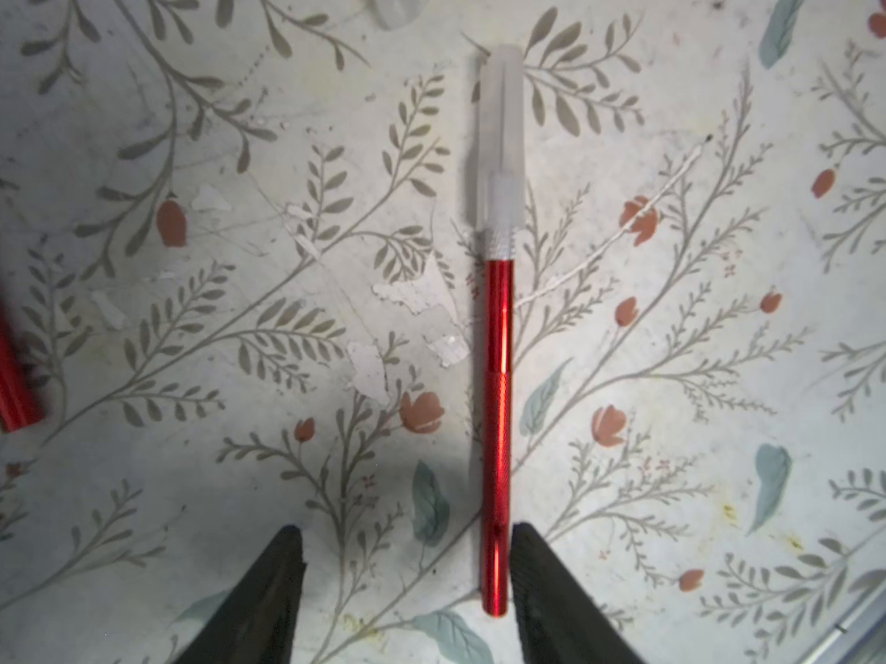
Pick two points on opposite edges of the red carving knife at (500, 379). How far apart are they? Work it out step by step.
Real span ~ 14.7 cm
Edges: (500, 45), (500, 615)
Apparent span = 615 - 45 = 570 px
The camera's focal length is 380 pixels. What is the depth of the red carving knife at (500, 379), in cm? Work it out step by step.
Depth = focal length * real span / apparent span = 380 * 14.7 / 570 = 9.8 cm
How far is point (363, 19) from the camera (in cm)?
9.8
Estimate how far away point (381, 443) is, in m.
0.108
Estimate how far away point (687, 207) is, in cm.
11.1
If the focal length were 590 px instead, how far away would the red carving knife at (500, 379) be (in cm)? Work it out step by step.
Depth = focal length * real span / apparent span = 590 * 14.7 / 570 = 15.2 cm
